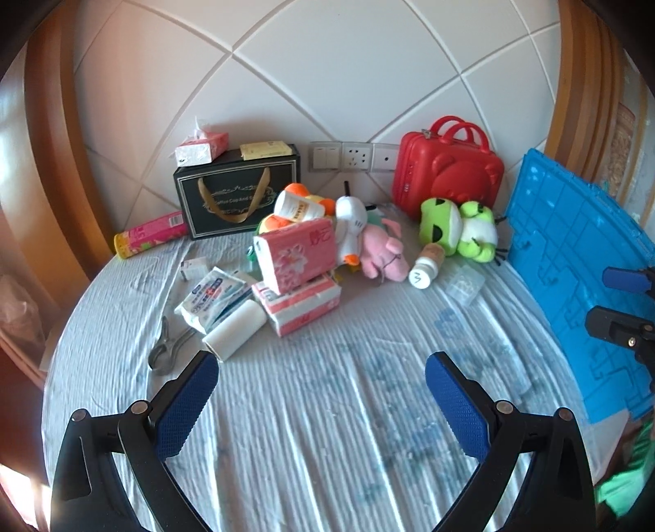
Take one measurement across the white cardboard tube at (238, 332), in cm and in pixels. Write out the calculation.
Real size ≈ 4.6 cm
Edges: (225, 318), (246, 341)
Size in pixels = √((246 - 225)² + (341 - 318)²) = 31 px
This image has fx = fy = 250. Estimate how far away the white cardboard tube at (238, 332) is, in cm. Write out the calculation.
Distance = focal length × real size / size in pixels = 250 × 4.6 / 31 = 37.1 cm
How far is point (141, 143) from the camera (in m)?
0.457
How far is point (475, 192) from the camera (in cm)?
53.6
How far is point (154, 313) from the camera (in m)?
0.402
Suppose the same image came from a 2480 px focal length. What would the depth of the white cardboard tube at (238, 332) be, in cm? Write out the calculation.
Distance = focal length × real size / size in pixels = 2480 × 4.6 / 31 = 368.0 cm
